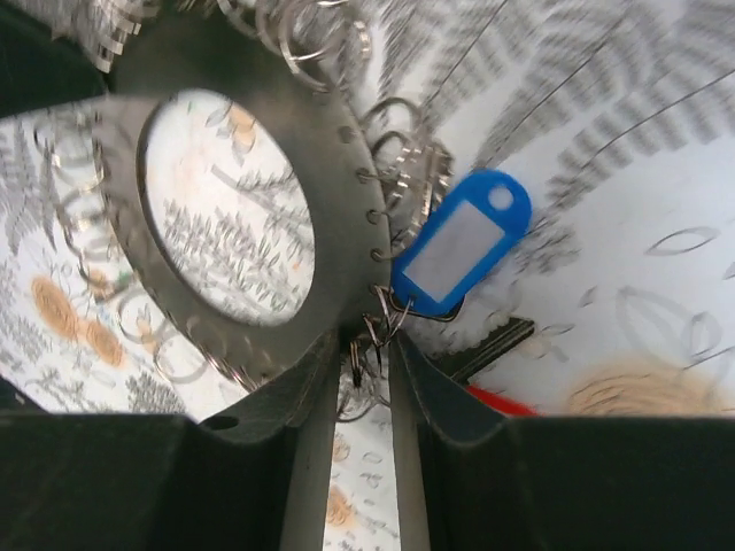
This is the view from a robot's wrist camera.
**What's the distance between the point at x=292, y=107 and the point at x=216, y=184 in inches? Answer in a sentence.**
The point at x=216, y=184 lies at a distance from the point at x=292, y=107 of about 1.8 in.

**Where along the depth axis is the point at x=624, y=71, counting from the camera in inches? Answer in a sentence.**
In camera coordinates, the point at x=624, y=71 has a depth of 3.8 in.

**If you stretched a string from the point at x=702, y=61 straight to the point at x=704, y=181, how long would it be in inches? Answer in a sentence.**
The 3D distance between the point at x=702, y=61 and the point at x=704, y=181 comes to 1.0 in.

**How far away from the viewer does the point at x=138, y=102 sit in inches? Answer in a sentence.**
Relative to the camera, the point at x=138, y=102 sits at a depth of 6.4 in.

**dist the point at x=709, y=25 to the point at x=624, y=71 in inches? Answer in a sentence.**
Taking depth into account, the point at x=709, y=25 and the point at x=624, y=71 are 0.6 in apart.

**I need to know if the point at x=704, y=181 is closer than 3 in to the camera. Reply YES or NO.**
NO

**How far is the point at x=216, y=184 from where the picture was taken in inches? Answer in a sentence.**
The camera is separated from the point at x=216, y=184 by 6.4 in.

